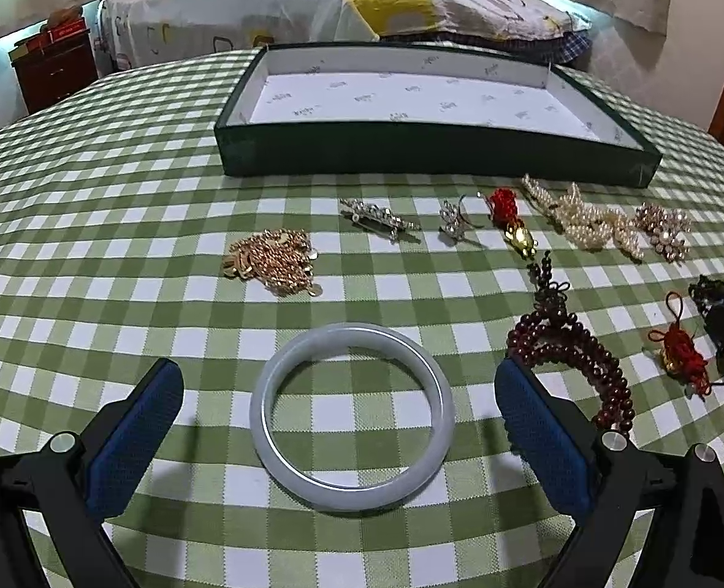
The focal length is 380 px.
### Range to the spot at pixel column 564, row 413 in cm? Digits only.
8.1

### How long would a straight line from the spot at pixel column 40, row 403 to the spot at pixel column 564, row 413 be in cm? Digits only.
19.1

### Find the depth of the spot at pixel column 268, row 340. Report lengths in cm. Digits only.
14.7

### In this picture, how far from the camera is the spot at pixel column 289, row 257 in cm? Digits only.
17.3

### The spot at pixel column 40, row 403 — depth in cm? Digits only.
11.4

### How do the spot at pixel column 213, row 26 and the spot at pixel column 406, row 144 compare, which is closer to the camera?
spot at pixel column 406, row 144

